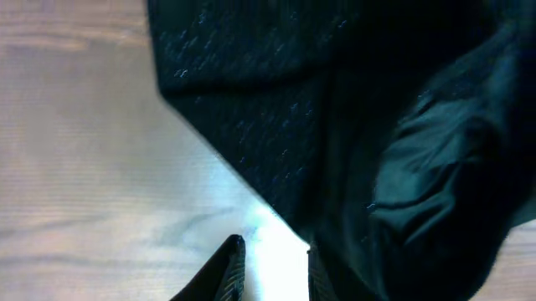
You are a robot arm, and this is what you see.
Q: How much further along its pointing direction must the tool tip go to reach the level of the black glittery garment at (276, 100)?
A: 19.2 cm ahead.
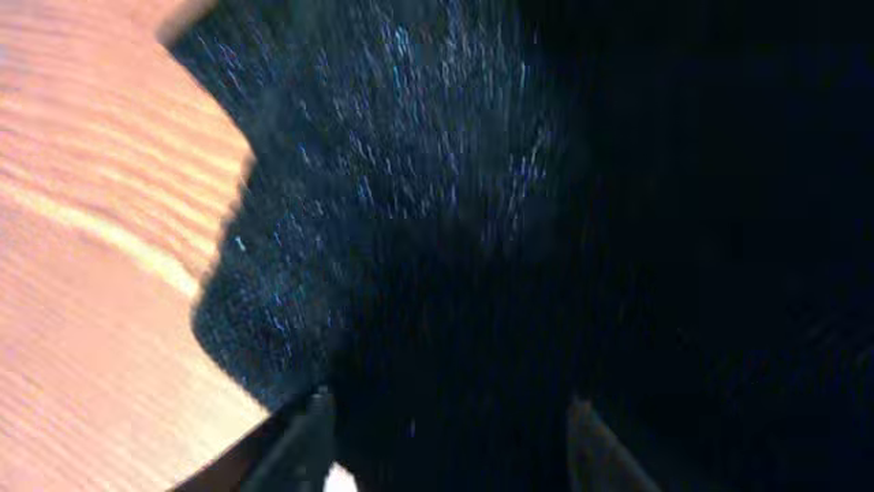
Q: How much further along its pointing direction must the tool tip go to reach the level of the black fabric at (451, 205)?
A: 7.2 cm ahead.
